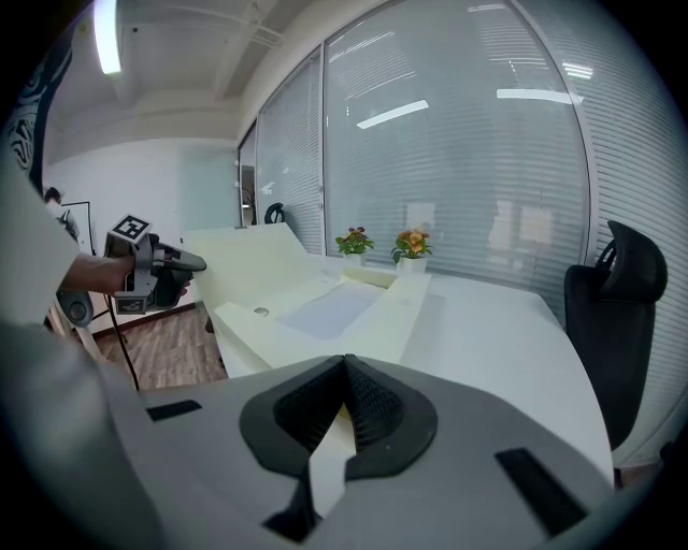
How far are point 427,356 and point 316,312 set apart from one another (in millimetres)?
194

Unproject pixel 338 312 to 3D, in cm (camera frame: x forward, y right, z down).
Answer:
(28.7, -1.4, 6.8)

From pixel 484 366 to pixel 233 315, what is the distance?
12.38 inches

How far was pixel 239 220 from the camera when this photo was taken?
212.3 centimetres

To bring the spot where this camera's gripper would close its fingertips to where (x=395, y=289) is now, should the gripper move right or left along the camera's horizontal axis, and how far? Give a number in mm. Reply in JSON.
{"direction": "right", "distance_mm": 84}

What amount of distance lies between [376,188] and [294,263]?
0.464 m

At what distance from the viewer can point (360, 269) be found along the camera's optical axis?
0.403 m

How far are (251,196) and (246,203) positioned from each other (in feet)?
0.444

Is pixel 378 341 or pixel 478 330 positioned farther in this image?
pixel 478 330

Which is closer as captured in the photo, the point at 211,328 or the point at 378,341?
the point at 378,341

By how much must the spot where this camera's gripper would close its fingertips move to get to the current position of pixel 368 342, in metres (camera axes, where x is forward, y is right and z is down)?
(0.031, 0.027, 0.007)

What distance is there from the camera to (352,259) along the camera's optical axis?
1.768ft

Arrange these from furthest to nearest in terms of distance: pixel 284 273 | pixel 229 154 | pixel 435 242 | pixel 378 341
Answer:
pixel 229 154 > pixel 435 242 > pixel 284 273 > pixel 378 341

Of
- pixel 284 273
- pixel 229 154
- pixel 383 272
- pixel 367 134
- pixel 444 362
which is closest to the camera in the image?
pixel 444 362

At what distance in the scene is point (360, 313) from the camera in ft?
0.919

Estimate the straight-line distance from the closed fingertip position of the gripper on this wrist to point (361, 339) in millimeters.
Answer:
40

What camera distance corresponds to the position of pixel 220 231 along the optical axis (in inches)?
13.20

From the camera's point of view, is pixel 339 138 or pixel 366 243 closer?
pixel 366 243

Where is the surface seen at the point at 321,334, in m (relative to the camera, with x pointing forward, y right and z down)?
(0.229, -0.035, 0.088)

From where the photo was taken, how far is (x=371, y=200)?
2.143 ft

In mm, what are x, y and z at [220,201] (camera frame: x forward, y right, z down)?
(1876, -1788, -1051)

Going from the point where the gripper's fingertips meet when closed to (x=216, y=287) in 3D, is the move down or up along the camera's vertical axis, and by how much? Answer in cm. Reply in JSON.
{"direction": "up", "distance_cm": 2.8}

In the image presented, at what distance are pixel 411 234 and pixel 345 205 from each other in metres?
0.422

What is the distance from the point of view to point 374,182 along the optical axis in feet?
2.040

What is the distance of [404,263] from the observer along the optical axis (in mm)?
442

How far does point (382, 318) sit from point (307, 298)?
217mm

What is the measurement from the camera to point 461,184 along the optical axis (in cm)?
41.5
